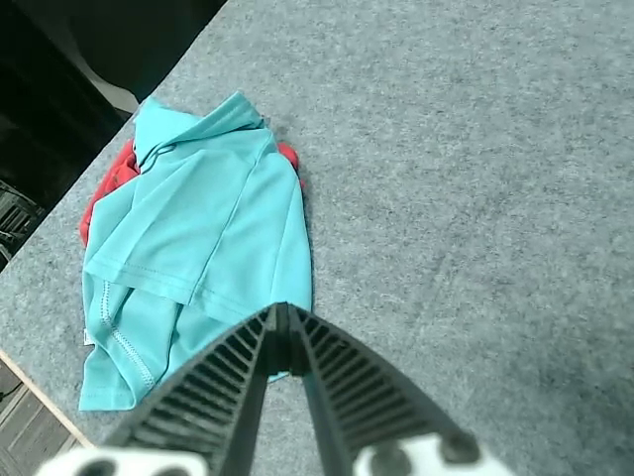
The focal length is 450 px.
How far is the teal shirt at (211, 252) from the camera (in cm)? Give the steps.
Actual size ≈ 17.4 cm
Endpoints: (84, 252), (310, 252)
Apparent size = 310 - 84 = 226 px
Distance from the camera = focal length * actual size / apparent size = 450 * 17.4 / 226 = 34.6 cm
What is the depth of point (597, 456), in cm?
24.1
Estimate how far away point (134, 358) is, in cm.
34.0
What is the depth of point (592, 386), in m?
0.257
